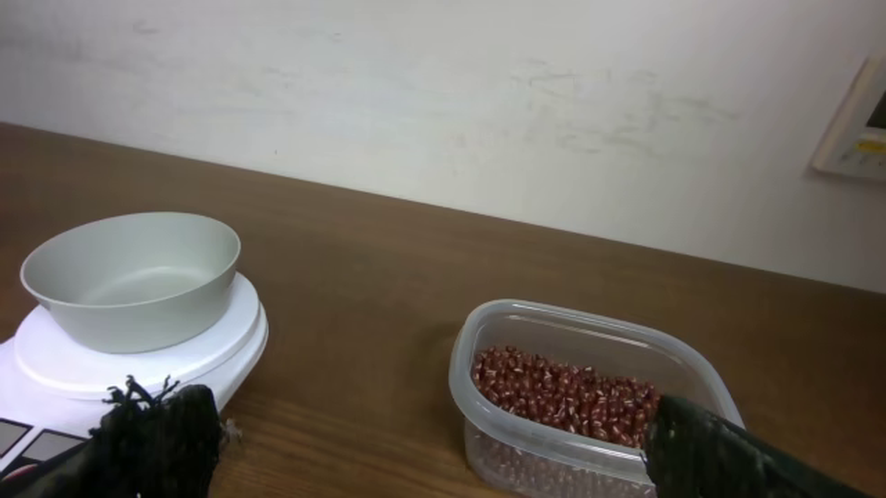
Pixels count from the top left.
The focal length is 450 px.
Input: Lateral offset, tool tip to the bowl located at 128,277?
a: 23.4 cm to the right
b: 23.4 cm to the left
Output: b: 23.4 cm to the left
Input: Give the lateral move that would center the gripper on the scale located at 60,375.
a: 22.3 cm to the right
b: 22.3 cm to the left
Output: b: 22.3 cm to the left
Input: How far forward along the tool axis does the scale located at 60,375 sit relative to the gripper's fingertips?
a: 13.3 cm
b: 9.1 cm
Output: a: 13.3 cm
Input: Robot self-check: advance 38 cm in gripper direction; still short of the bowl located at 128,277?
a: No
b: Yes
Output: a: No
